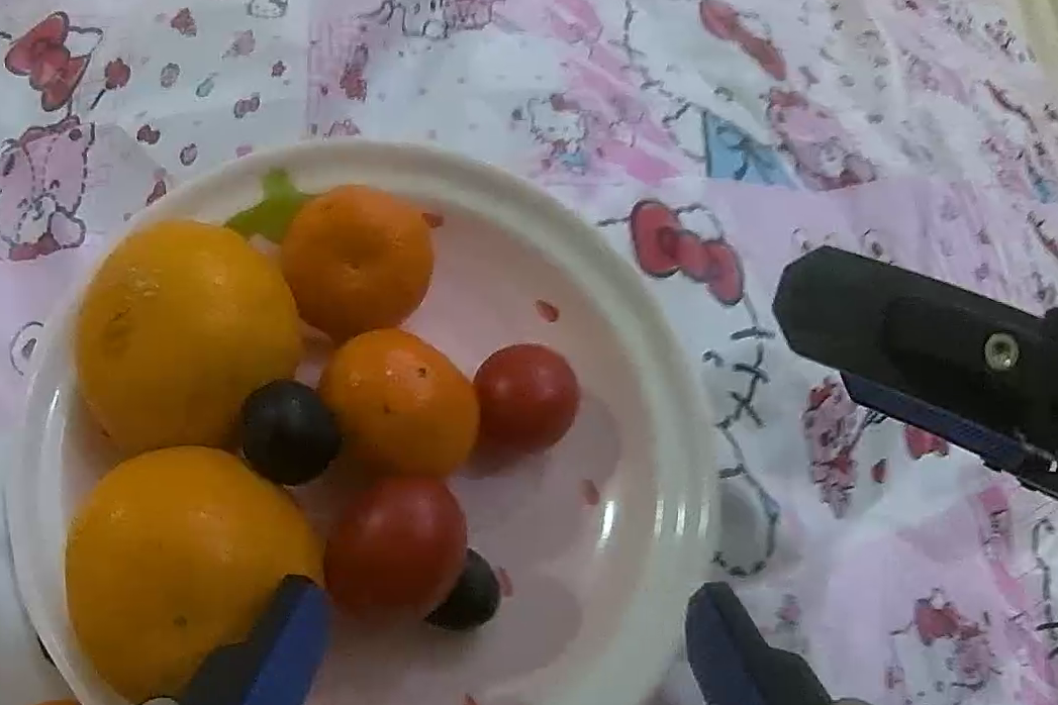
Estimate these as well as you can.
Question: Told to pick the object farther left in the photo, which should the robot choose: the tangerine at (407, 412) or the big orange at (183, 544)?
Options: the big orange | the tangerine
Answer: the big orange

Question: Which word wrongly describes where the tangerine at (407, 412) is relative to the big orange at (183, 544), right or left?
Options: right | left
Answer: left

Question: Once the picture is rotated 180 degrees, which would have the smaller top-origin y pixel value, the tangerine at (407, 412) or the big orange at (183, 544)?
Options: the big orange | the tangerine
Answer: the big orange

